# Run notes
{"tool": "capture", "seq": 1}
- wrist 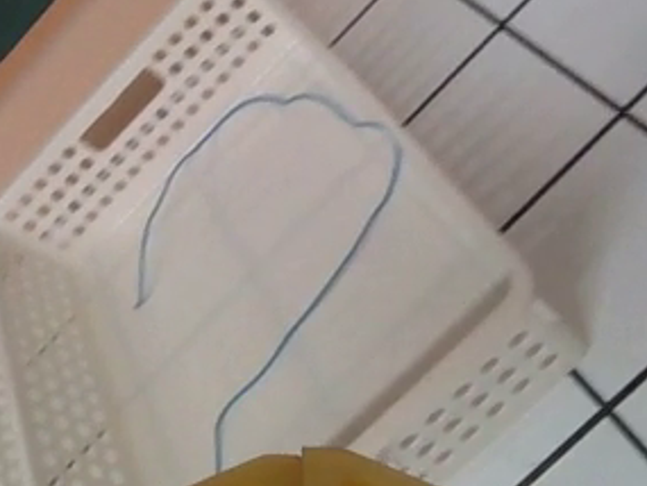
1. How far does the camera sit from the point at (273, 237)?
528 mm
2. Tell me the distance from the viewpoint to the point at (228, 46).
579 mm
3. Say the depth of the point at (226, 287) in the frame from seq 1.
535 mm
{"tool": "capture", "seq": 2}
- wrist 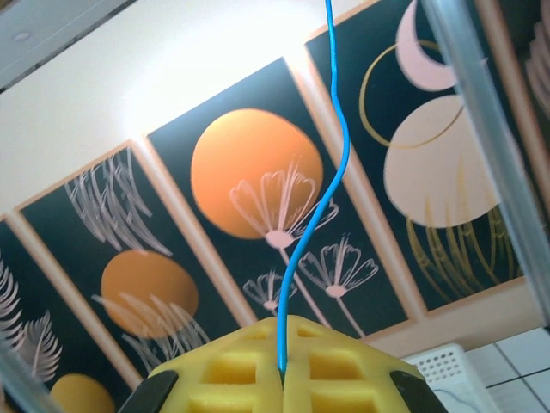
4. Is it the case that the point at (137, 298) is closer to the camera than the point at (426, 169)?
no
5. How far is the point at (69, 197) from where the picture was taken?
720 mm
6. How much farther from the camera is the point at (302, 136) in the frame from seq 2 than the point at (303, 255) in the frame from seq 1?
141 mm
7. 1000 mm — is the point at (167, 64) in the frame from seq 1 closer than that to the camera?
yes
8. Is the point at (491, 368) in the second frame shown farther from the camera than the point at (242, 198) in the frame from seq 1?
yes
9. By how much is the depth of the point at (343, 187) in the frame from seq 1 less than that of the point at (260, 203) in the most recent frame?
184 mm
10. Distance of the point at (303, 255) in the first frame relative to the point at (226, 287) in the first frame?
57 mm
